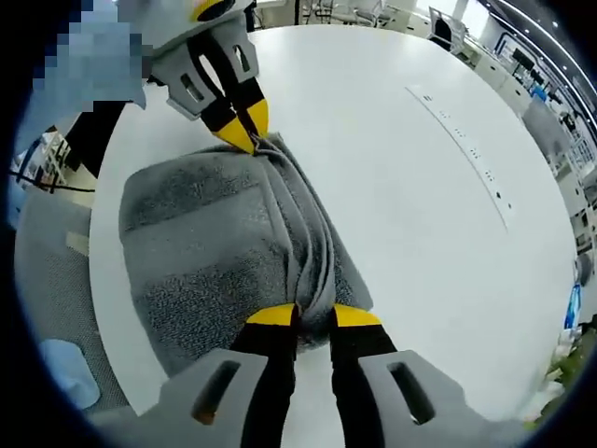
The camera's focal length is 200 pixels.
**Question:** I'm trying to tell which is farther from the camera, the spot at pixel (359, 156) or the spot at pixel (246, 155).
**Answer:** the spot at pixel (359, 156)

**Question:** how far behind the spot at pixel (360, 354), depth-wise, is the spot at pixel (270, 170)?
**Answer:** about 10.1 cm

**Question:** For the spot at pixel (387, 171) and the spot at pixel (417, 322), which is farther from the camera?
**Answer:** the spot at pixel (387, 171)

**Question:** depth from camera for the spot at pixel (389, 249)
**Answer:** about 15.9 cm

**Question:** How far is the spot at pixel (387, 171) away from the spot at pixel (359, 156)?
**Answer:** about 3.3 cm

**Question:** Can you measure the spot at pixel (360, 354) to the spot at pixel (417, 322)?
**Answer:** about 11.4 cm

